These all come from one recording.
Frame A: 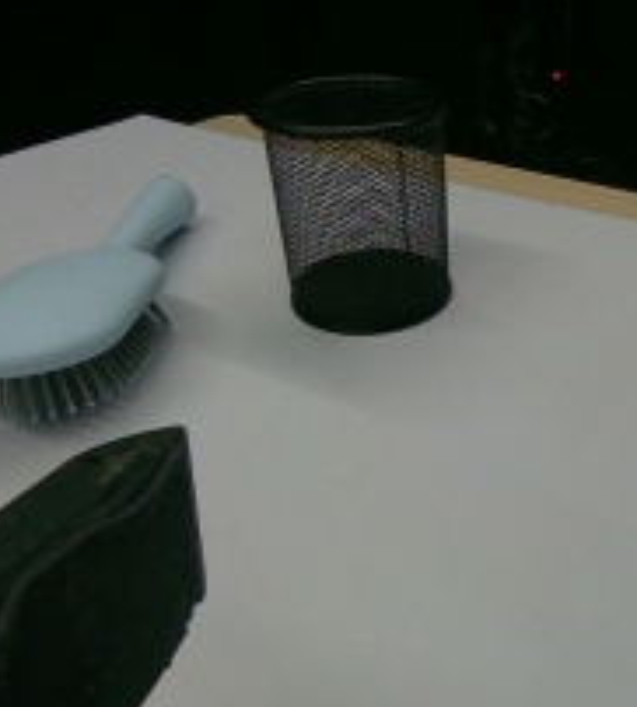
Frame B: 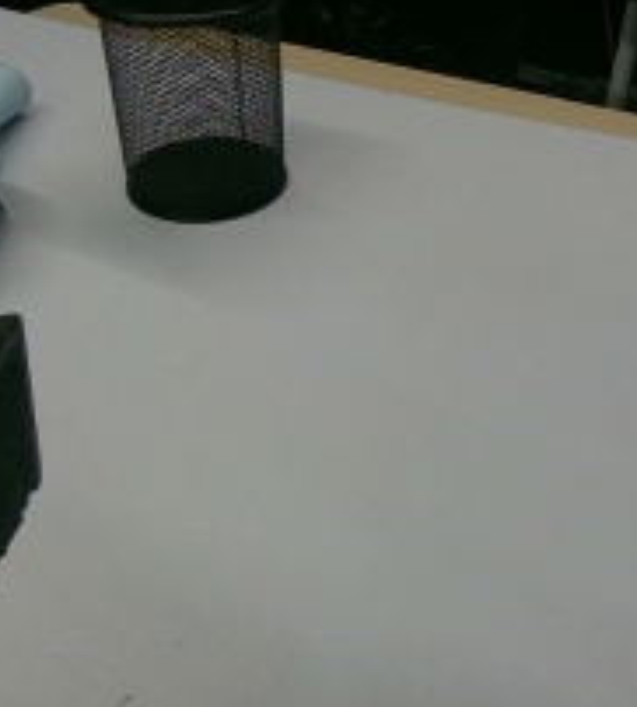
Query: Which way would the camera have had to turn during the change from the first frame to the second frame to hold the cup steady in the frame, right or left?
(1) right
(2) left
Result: (2)
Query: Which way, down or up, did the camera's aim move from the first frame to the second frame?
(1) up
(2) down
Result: (2)
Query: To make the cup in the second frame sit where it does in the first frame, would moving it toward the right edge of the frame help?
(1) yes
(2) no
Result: (1)
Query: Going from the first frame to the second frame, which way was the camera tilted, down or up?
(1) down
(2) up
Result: (1)
